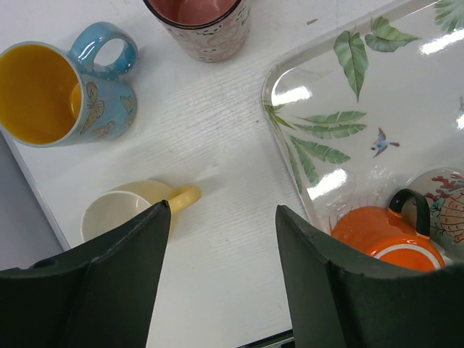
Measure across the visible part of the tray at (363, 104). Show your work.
Real span ≈ 18.7 cm
Edge pixels: (346, 26), (417, 175)
Apparent span = √((417 - 346)² + (175 - 26)²) = 165 px
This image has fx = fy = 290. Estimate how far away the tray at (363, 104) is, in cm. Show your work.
Distance from the camera = focal length × real span / apparent span = 290 × 18.7 / 165 = 32.9 cm
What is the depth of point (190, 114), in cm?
33.9
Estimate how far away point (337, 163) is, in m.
0.331
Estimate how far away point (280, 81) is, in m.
0.322
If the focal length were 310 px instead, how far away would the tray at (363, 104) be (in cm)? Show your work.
Distance from the camera = focal length × real span / apparent span = 310 × 18.7 / 165 = 35.1 cm
